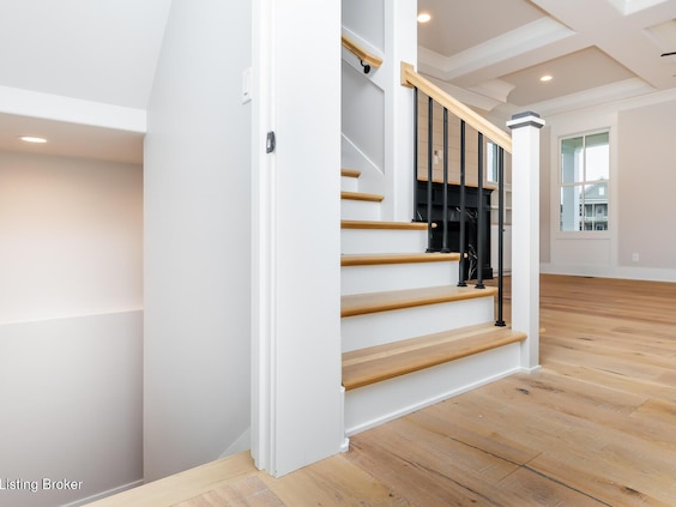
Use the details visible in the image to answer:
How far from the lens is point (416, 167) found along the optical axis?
261 cm

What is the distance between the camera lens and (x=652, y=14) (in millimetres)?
3813

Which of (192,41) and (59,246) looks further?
(59,246)

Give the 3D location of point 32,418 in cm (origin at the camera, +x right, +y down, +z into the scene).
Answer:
(-210, 114, 294)

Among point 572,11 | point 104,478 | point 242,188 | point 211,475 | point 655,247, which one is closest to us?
point 211,475

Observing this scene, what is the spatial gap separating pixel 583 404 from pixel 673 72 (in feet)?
17.5

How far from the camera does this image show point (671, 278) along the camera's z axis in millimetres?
5545

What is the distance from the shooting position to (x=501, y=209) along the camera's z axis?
2.12 m

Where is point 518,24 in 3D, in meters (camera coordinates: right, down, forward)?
(1.85, -2.34, 4.41)

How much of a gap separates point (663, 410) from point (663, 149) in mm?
5529

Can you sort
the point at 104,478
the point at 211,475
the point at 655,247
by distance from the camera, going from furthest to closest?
the point at 655,247 > the point at 104,478 > the point at 211,475

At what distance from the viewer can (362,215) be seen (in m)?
2.53

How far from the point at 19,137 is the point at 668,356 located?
3.71 metres

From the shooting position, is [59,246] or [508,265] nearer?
[59,246]

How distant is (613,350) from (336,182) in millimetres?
1795

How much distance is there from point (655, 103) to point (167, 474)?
6.86m

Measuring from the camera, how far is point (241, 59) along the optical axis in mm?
1449

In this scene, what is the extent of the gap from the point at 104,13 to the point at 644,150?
640 centimetres

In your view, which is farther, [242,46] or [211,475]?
[242,46]

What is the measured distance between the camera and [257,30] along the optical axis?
111 cm

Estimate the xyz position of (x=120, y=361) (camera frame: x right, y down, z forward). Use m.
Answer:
(-1.68, 0.83, 3.30)

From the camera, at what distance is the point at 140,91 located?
7.79 feet

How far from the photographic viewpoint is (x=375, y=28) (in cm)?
270
